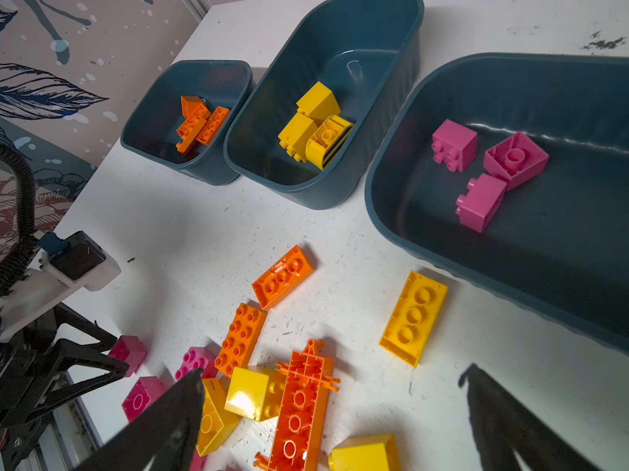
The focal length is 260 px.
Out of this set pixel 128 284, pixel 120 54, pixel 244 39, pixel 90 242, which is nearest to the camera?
pixel 90 242

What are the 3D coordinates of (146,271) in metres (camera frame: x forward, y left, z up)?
(0.403, 0.238, -0.048)

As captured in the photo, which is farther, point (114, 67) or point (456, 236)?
point (114, 67)

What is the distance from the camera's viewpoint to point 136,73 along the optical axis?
0.667m

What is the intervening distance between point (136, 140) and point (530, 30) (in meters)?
0.562

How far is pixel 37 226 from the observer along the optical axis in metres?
0.629

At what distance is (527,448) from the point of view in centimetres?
6.1

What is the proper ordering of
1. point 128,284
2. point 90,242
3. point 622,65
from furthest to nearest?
point 128,284 → point 90,242 → point 622,65

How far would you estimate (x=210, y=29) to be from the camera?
624 mm

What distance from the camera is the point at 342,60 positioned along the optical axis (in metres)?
0.366

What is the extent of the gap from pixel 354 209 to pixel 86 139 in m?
0.686

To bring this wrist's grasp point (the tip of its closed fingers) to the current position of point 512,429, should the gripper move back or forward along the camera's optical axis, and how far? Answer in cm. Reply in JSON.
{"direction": "back", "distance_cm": 2.9}

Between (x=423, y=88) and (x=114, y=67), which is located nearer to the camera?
(x=423, y=88)

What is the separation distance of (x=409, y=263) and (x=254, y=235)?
7.36 inches

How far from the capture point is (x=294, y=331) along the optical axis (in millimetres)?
264

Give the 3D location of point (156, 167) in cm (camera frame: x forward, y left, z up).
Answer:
(50.3, 28.2, 11.5)

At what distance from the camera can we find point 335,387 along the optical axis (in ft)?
0.684

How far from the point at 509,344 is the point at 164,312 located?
371mm

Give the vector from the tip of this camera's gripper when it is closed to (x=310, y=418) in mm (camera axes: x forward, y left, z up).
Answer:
(122, 9, -89)

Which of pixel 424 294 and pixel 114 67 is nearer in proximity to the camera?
pixel 424 294

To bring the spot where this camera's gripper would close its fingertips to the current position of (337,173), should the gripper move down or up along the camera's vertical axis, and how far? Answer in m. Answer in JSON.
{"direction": "up", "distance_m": 0.102}

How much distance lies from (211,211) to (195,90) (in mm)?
249

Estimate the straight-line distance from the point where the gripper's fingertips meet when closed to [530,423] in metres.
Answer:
0.057

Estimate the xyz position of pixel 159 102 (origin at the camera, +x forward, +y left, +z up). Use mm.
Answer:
(482, 267, 217)

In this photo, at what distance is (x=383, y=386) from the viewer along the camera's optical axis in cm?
21.1

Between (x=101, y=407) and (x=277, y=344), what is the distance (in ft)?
0.823

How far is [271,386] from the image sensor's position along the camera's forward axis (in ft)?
0.739
